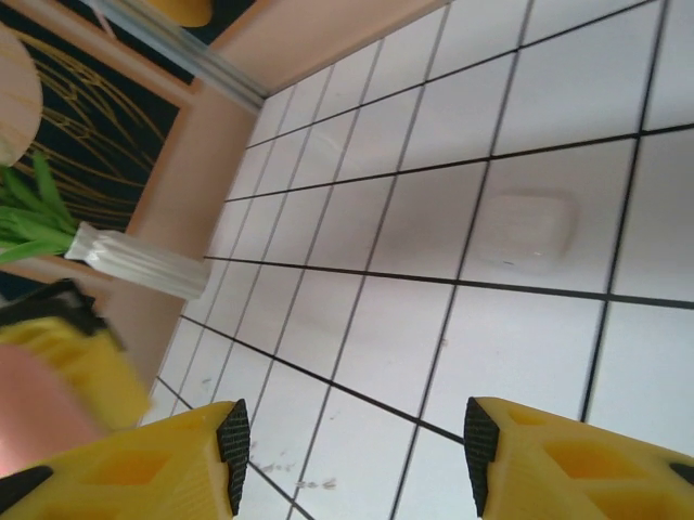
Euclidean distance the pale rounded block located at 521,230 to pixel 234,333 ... 37.7 centimeters
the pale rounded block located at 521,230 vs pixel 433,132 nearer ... the pale rounded block located at 521,230
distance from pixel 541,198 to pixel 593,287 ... 6.2 centimeters
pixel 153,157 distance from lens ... 72.3 centimeters
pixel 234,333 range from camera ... 52.8 centimeters
